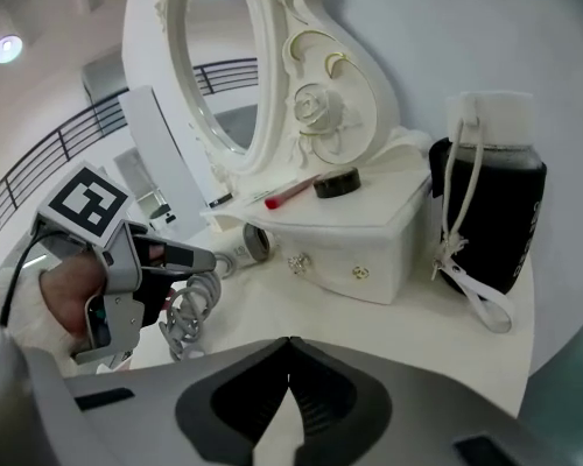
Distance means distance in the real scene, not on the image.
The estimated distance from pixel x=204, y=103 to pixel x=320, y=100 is 20.2 in.
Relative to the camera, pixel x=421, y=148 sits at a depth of 5.7 in.
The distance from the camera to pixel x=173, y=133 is 40.7 in.
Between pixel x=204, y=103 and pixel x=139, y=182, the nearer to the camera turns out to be pixel x=204, y=103.
